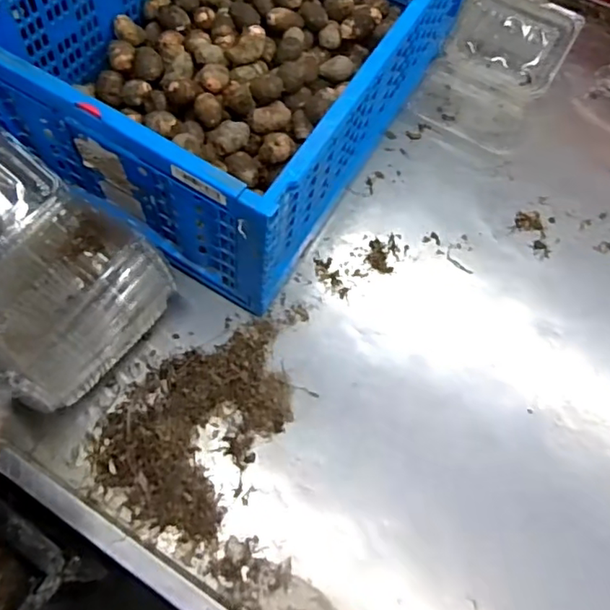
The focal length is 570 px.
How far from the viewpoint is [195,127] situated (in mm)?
668

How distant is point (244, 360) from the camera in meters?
0.63

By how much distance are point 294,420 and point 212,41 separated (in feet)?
1.62

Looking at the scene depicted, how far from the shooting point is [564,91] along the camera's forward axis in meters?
0.81

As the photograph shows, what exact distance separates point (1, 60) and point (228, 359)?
0.38m

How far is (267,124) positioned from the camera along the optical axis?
66.9 centimetres

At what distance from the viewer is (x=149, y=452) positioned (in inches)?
22.80

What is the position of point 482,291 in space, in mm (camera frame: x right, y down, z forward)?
(214, -23, 700)

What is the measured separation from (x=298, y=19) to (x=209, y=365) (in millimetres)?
475

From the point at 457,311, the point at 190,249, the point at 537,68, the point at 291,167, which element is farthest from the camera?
the point at 537,68

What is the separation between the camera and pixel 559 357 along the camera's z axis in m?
0.68

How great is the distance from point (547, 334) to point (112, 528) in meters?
0.50

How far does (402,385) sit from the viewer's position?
650mm

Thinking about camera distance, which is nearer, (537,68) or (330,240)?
(330,240)

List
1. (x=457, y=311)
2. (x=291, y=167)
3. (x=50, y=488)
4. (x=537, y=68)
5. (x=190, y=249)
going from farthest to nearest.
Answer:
1. (x=537, y=68)
2. (x=457, y=311)
3. (x=190, y=249)
4. (x=50, y=488)
5. (x=291, y=167)

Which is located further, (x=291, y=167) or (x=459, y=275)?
(x=459, y=275)

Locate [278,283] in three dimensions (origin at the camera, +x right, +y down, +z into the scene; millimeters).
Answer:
(-31, -30, 658)

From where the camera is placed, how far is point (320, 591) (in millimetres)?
572

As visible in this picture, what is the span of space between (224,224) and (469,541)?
38.1cm

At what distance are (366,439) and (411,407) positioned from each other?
60 millimetres

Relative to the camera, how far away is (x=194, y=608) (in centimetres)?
53.4

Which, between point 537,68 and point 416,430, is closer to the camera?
point 416,430

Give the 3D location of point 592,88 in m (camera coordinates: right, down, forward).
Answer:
(0.432, -0.327, 0.807)
